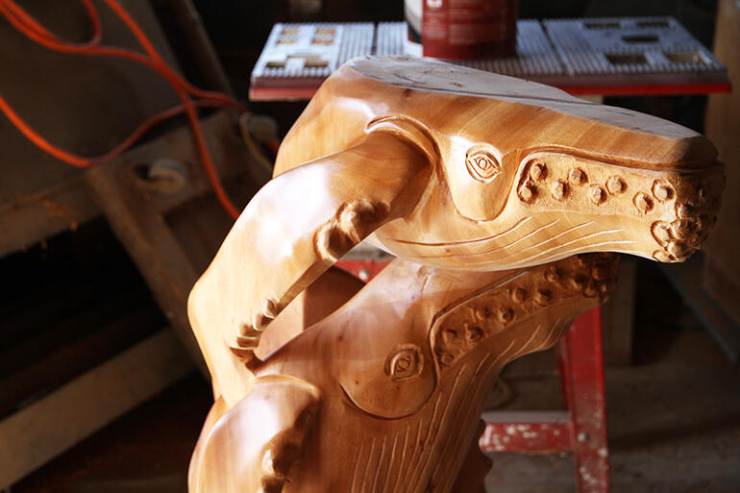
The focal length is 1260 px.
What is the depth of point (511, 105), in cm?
133.1
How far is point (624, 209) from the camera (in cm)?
126.0
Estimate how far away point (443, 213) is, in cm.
136.7
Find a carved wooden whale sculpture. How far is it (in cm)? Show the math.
Pixel: (450, 191)
Endpoints: (196, 283), (703, 137)
Size in pixels = sqrt((703 - 196)^2 + (283 - 137)^2) = 528 px
Actual size: about 56.0 cm
Distance = focal length * actual size / size in pixels = 1260 * 56.0 / 528 = 133.6 cm
